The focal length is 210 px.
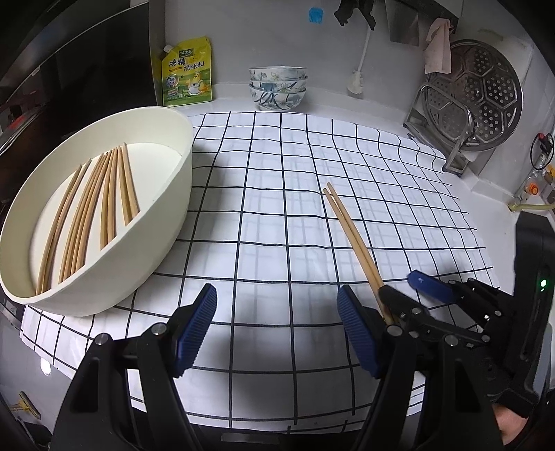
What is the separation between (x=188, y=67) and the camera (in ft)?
1.164

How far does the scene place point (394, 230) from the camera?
23.5 cm

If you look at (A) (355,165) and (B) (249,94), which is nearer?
(A) (355,165)

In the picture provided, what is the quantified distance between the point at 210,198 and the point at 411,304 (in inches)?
8.91

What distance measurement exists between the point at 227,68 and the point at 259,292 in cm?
50.2

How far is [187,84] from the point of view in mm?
378

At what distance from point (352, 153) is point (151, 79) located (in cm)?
45.6

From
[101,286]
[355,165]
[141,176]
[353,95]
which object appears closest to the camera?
[101,286]

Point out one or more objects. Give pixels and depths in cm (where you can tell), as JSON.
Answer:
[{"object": "checked cloth", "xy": [277, 215], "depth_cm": 22.7}, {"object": "metal rack", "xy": [447, 128]}]

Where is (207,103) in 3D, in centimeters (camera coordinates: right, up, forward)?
(-16.4, 30.4, 41.5)

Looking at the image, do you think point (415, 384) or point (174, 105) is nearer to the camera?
point (415, 384)

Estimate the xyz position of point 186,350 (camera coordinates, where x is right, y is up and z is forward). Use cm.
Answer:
(-3.7, -4.8, 7.2)

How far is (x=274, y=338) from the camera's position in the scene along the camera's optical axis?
15.1cm

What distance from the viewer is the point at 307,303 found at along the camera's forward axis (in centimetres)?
17.3

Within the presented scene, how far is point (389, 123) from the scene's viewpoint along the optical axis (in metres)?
0.476

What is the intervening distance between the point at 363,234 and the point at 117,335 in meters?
0.268

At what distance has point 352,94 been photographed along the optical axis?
1.450 feet

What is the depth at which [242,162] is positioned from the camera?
276 millimetres
